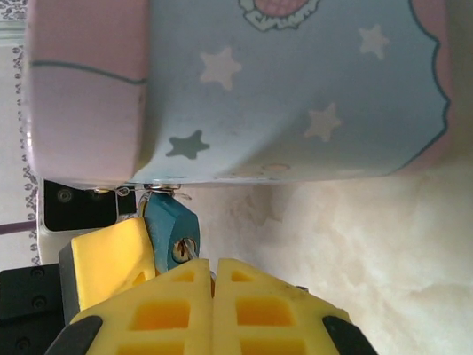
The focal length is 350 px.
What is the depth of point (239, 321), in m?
0.071
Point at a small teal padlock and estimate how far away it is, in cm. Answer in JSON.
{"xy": [168, 226], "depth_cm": 11.8}
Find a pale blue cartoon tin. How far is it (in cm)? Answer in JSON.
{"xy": [283, 62], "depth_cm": 6.6}
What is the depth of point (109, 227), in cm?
13.0
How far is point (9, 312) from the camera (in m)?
0.156
